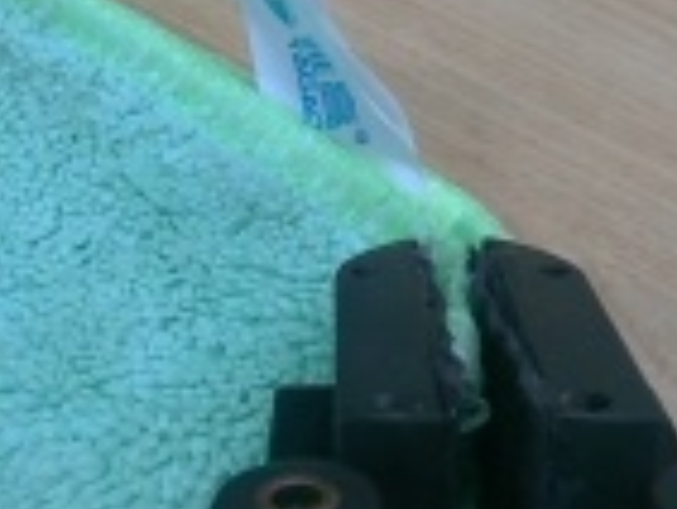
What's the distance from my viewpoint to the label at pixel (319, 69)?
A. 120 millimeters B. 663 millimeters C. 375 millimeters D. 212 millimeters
A.

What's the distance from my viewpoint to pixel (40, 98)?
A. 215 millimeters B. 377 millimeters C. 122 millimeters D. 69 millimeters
C.

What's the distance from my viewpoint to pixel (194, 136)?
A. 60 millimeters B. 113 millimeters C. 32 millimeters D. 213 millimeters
B.

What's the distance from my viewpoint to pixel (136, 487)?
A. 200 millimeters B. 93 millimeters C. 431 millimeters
B.

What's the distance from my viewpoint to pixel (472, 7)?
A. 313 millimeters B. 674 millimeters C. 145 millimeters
C.

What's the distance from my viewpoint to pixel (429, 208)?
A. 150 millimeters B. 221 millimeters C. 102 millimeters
C.

